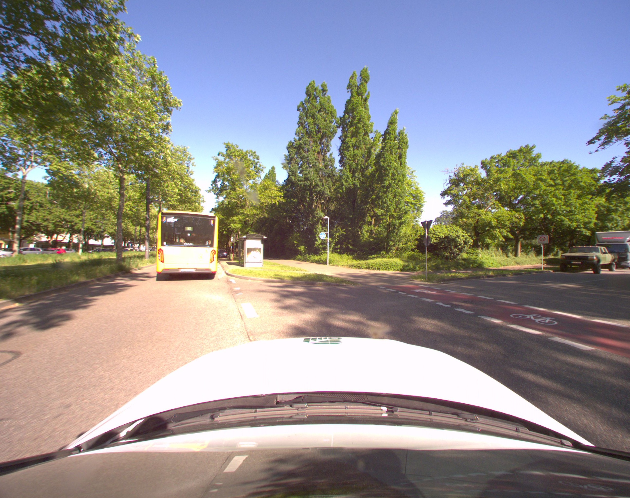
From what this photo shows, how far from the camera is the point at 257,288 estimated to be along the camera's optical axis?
9.28 meters

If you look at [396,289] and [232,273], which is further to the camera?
[232,273]

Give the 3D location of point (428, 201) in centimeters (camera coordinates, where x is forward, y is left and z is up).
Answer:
(3240, -1497, 620)

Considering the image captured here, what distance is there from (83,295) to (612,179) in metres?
21.9

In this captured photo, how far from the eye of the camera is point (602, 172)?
38.7 ft

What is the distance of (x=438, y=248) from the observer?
21.3 m

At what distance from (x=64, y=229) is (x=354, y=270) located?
73565 mm

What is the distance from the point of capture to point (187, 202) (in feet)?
102

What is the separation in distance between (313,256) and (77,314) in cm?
2205

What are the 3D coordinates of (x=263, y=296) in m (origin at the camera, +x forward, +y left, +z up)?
(7.75, 1.85, -1.57)

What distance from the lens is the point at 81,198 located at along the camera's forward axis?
116 ft

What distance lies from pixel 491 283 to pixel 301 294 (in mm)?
9797

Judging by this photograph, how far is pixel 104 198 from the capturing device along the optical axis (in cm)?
3640

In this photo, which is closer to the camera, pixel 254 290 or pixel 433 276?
pixel 254 290

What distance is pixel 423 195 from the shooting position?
30030 millimetres

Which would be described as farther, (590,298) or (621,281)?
(621,281)

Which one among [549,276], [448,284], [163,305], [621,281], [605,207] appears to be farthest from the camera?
[605,207]

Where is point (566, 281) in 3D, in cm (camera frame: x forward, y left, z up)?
(1208, -1267, -173)

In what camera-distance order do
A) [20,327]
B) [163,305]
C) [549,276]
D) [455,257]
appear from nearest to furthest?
[20,327] → [163,305] → [549,276] → [455,257]

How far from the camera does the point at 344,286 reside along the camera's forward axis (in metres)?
10.3

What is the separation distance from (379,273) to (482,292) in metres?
7.04

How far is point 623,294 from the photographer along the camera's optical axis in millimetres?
8907

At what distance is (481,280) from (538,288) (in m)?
3.05
